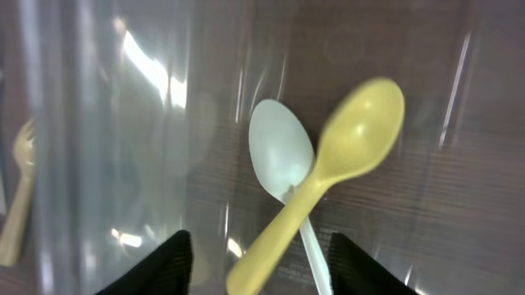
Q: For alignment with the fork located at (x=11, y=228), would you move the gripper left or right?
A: Left.
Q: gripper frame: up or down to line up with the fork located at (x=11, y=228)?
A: Down.
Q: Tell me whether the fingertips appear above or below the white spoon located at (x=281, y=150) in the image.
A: Below.
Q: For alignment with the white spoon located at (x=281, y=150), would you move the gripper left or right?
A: Right.
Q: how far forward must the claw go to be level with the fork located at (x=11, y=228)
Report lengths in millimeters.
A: 110 millimeters.
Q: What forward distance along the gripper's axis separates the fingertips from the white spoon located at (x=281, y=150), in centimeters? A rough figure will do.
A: 7 centimeters.
